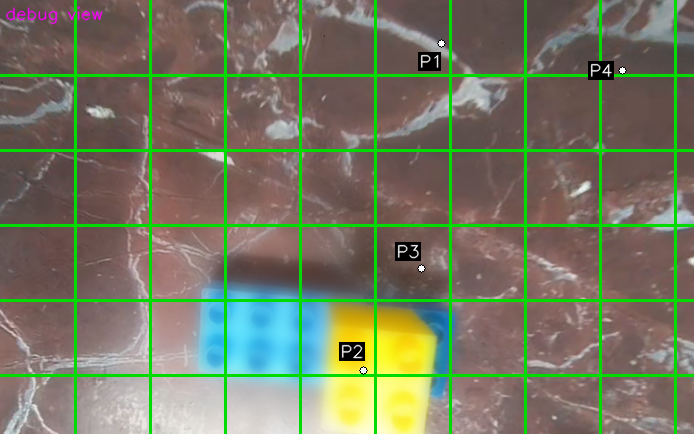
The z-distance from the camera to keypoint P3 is 8.4 inches.
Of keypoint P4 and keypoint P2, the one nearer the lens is keypoint P2.
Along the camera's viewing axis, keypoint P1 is 8.3 inches out.
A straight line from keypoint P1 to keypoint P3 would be 3.1 inches long.
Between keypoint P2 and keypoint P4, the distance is 5.8 inches.
